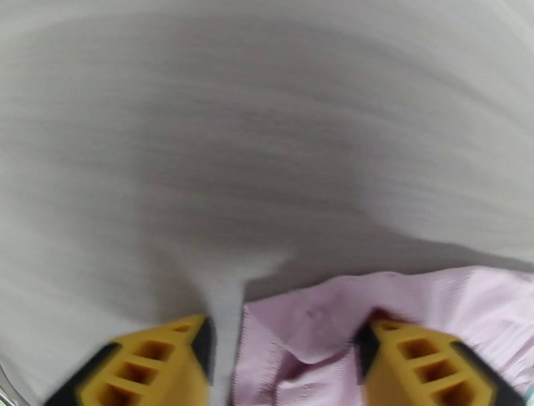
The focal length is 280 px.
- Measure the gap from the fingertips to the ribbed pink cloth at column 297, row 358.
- About 11 mm.
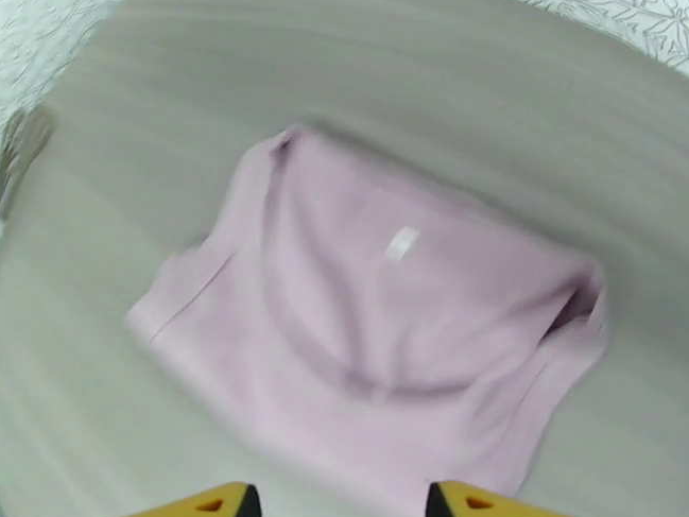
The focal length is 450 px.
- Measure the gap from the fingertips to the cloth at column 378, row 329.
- About 182 mm.
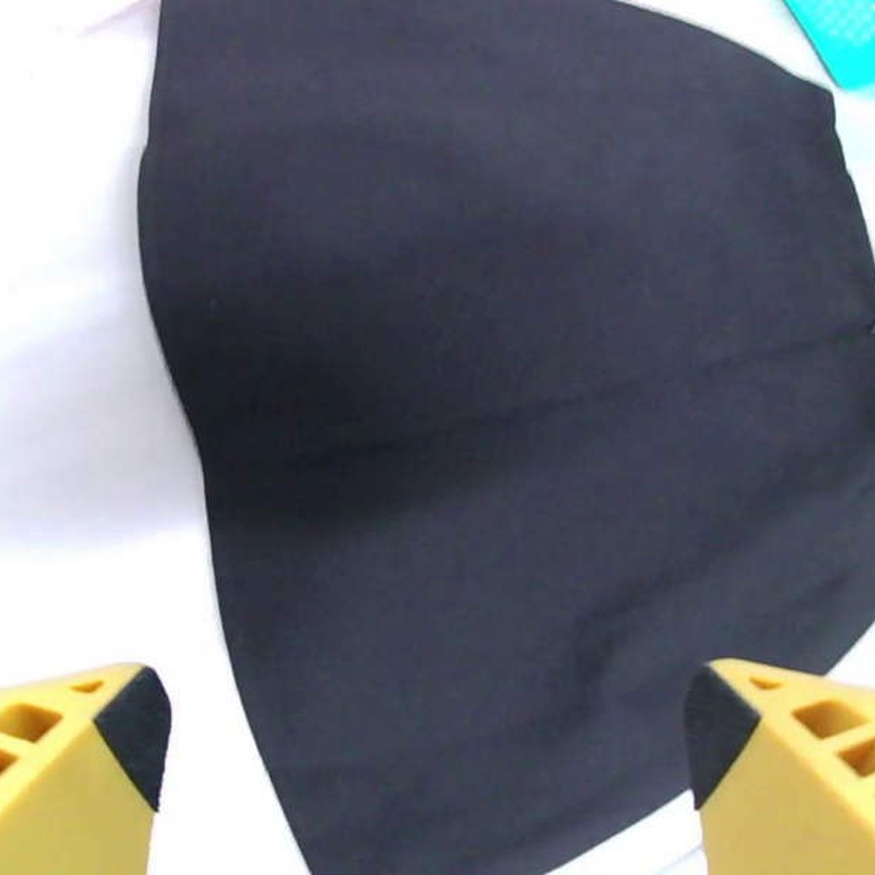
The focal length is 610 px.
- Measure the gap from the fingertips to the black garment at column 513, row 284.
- About 186 mm.
